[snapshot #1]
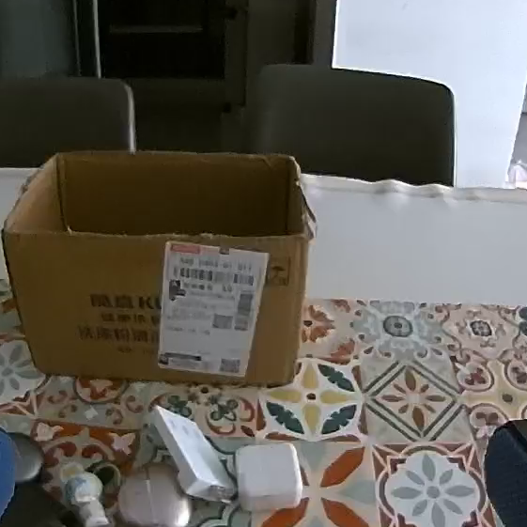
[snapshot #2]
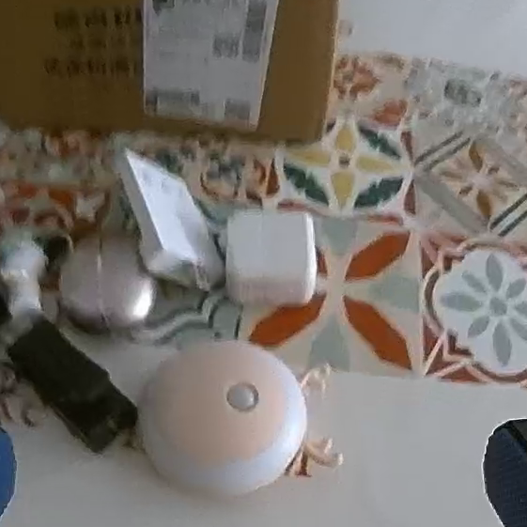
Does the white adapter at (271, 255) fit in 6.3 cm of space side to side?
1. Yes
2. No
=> 1.
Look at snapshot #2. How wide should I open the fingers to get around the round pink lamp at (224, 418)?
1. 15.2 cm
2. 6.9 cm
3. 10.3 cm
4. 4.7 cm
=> 2.
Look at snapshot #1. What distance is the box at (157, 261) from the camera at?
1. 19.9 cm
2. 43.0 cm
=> 2.
